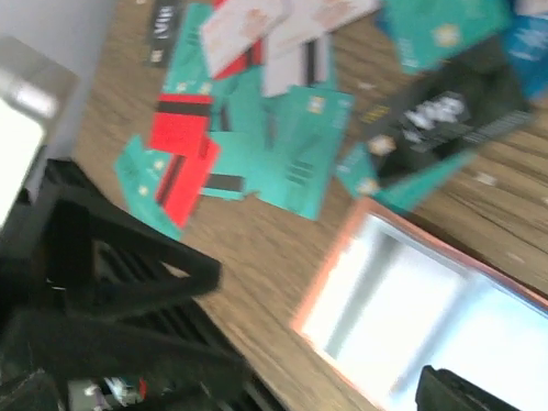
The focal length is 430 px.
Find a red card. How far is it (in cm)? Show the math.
Position in the image: (179, 128)
Opposite edges: (174, 154), (186, 94)
Span in the image = √((186 − 174)² + (154 − 94)²) = 61 px
Real span ≈ 5.6 cm
Depth = focal length × real span / span in the image = 430 × 5.6 / 61 = 39.5 cm
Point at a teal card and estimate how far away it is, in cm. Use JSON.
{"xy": [440, 15], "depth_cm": 23.9}
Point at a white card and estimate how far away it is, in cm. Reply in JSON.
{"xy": [255, 7], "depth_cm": 33.6}
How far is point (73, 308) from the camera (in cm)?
19.5
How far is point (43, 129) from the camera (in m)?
0.111
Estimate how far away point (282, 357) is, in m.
0.313
